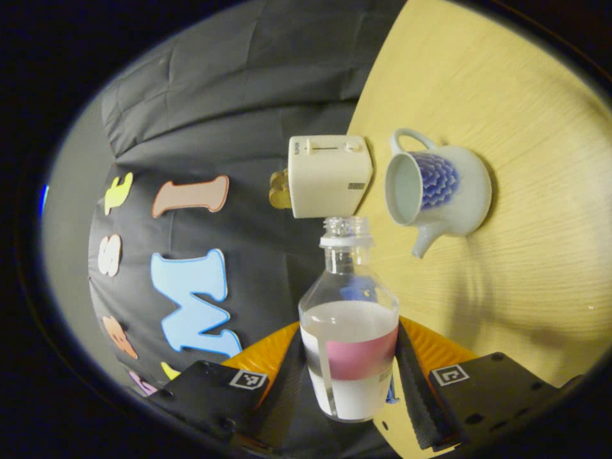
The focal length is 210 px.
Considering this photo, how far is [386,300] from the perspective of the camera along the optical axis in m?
0.10

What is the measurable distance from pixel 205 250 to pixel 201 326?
0.26m

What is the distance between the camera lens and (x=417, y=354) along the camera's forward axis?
7.8 cm

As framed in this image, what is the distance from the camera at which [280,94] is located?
1.492 feet

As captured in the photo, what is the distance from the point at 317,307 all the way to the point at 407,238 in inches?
7.69

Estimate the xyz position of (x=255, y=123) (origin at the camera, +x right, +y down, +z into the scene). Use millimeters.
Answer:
(-218, -465, 690)

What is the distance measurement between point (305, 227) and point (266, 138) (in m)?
0.41

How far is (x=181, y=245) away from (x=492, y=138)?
2.418 feet

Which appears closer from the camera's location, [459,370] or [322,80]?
[459,370]

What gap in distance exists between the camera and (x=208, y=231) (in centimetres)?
57.9

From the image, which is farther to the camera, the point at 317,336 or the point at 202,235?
the point at 202,235

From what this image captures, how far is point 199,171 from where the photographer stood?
2.175 feet

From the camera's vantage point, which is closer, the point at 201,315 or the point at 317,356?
the point at 317,356

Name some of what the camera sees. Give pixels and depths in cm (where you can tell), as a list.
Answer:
- teapot (438,191)
- cream toaster (329,176): 34.7 cm
- wooden table (540,242)
- water bottle (347,318)

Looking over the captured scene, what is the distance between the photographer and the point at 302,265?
1.758 feet

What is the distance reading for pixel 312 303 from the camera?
11.0 cm

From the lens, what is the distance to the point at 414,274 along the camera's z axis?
0.23m

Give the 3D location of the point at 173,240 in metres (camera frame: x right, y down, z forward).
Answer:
(-0.451, 0.037, 0.578)
